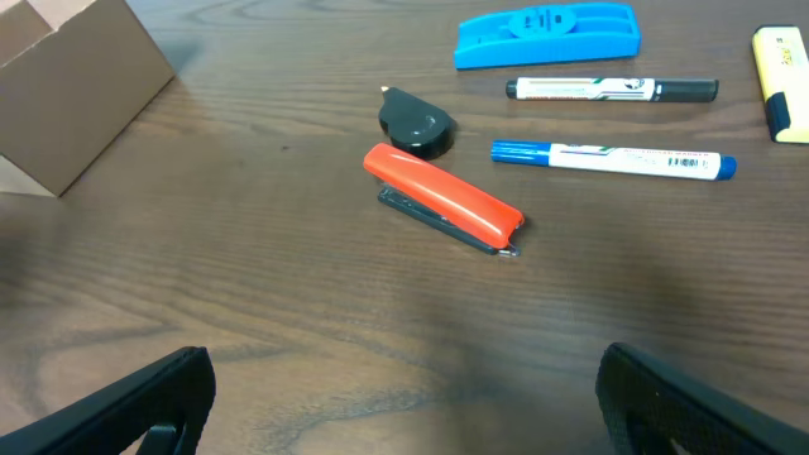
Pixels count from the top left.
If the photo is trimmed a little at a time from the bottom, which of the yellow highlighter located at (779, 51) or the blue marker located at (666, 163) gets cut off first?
The blue marker
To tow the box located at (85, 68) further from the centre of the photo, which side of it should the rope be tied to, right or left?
Left
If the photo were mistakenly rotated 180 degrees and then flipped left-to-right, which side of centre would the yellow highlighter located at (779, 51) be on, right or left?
Right
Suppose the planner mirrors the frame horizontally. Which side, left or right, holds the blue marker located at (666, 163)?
Left
